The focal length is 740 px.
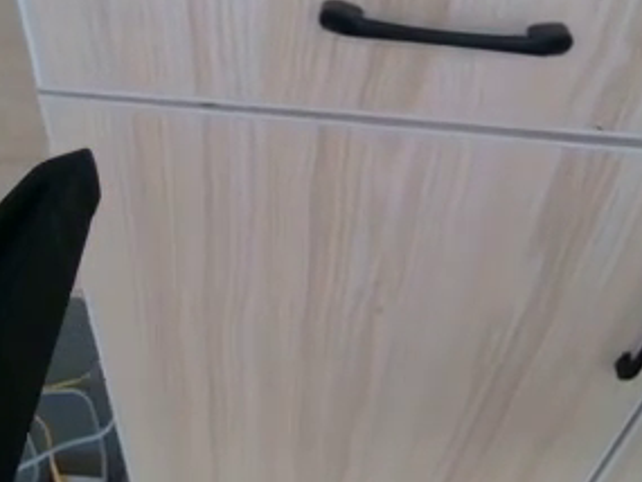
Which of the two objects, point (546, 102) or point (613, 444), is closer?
point (546, 102)

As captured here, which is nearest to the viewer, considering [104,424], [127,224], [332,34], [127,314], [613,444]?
[332,34]

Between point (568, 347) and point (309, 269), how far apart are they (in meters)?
0.208

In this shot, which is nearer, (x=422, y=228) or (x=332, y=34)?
(x=332, y=34)

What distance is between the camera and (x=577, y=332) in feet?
1.818

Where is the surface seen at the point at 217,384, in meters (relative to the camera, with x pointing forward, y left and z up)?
(0.631, 0.085, -0.118)

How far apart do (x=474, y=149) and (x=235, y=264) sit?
0.605 feet

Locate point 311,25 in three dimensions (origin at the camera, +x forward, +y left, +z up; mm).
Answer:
(387, 5, 112)

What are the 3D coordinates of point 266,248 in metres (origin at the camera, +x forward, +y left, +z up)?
(0.509, 0.036, -0.005)

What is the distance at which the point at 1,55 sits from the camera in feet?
3.241

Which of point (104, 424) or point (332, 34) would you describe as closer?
point (332, 34)

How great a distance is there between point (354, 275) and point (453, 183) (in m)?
0.105

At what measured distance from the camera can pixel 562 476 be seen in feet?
2.312

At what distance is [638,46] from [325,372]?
1.135ft

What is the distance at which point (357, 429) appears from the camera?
2.194 feet

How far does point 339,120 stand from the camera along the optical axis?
43.0 centimetres

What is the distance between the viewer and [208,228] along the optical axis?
0.498 m

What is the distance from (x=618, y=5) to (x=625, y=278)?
209mm

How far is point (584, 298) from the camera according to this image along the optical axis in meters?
0.528

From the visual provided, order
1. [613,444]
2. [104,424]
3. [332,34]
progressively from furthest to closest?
[104,424], [613,444], [332,34]

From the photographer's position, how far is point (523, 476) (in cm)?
70.9

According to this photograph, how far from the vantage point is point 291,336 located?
578 mm

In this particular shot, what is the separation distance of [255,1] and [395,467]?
0.482 meters
